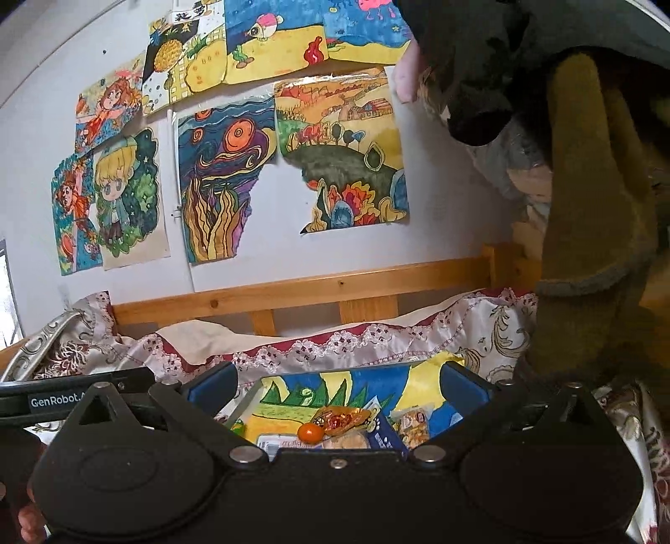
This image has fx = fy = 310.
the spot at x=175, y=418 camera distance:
6.5 centimetres
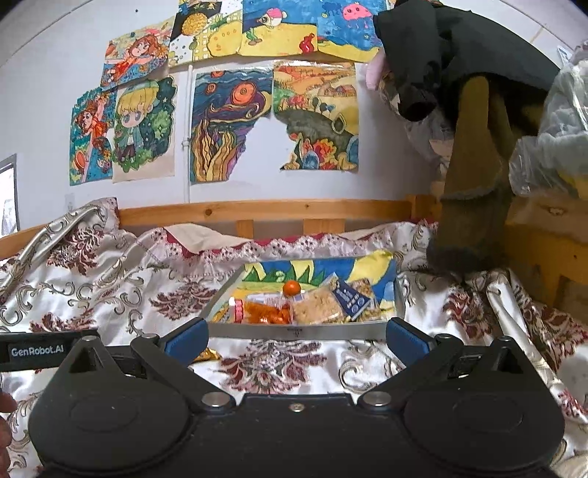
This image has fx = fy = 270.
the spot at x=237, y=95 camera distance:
73.9 centimetres
